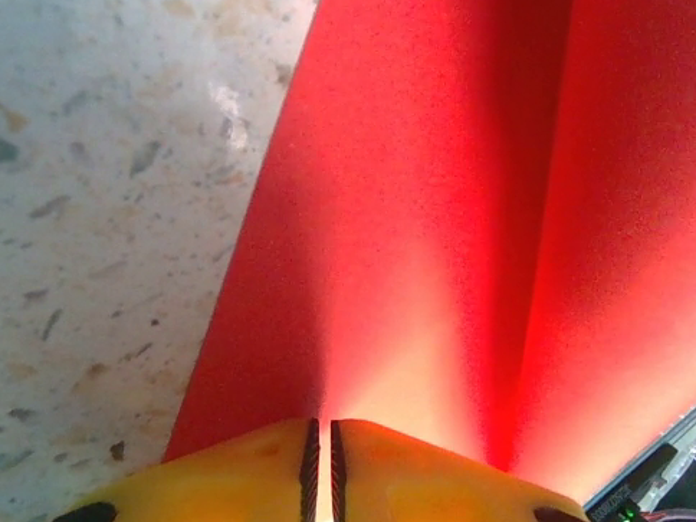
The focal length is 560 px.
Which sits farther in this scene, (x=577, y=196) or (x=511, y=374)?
(x=511, y=374)

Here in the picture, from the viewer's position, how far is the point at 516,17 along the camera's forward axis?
7.0 centimetres

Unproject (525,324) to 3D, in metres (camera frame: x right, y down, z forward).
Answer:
(0.035, 0.012, 0.114)

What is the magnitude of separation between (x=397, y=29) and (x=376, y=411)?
0.223 ft

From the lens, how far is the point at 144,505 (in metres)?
0.063

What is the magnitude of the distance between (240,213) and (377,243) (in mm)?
23

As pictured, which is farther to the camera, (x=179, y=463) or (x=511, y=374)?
(x=511, y=374)

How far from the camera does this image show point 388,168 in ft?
0.232

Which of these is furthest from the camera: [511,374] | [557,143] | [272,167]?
[511,374]

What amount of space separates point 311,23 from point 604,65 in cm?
5.3

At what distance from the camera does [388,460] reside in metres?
0.074

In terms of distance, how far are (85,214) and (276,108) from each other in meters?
0.021

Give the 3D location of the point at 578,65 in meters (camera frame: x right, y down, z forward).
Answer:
(0.034, -0.029, 0.083)

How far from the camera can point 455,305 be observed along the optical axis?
99mm

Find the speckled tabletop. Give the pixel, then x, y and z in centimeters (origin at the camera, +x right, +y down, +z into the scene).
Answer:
[29, 212], at (-2.7, -0.4, 4.5)

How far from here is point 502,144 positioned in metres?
0.083

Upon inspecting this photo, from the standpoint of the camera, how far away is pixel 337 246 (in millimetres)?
73

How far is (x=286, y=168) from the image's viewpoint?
0.200 feet
